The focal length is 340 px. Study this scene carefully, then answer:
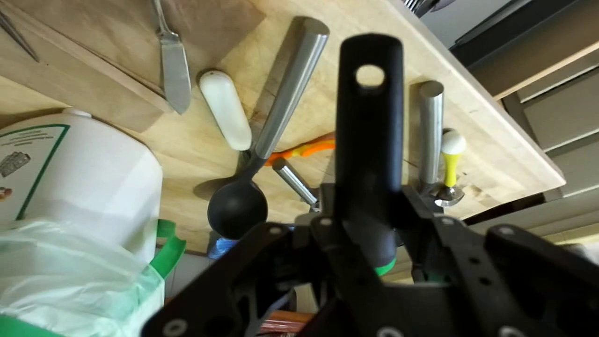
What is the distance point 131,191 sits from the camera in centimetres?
34.3

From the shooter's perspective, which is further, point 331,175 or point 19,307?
point 331,175

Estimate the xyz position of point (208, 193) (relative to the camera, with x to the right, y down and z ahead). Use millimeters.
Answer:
(-139, 35, 512)

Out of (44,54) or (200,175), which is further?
(200,175)

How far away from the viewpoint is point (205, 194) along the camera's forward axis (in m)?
0.512

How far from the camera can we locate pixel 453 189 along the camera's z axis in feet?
1.576

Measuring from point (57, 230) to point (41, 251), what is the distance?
20 millimetres

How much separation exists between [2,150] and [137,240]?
0.476 ft

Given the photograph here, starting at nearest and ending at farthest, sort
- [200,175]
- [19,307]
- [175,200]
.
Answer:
[19,307] < [200,175] < [175,200]

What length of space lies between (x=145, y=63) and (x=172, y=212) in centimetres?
33.2

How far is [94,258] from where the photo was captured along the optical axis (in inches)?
10.54

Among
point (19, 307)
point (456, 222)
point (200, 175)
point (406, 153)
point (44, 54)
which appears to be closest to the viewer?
point (456, 222)

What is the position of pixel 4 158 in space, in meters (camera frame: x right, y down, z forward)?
(-0.265, -0.010, 0.307)

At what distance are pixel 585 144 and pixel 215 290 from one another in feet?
3.717

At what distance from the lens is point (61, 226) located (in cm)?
26.6

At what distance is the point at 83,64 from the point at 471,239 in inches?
12.51

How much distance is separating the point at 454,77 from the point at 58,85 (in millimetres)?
359

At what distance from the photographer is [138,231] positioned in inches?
13.57

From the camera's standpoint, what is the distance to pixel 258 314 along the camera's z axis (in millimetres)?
106

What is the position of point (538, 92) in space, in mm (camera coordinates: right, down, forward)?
(668, -219, 970)

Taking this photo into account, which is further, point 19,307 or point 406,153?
point 406,153

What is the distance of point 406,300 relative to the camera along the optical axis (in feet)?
0.294

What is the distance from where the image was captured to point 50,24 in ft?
0.845
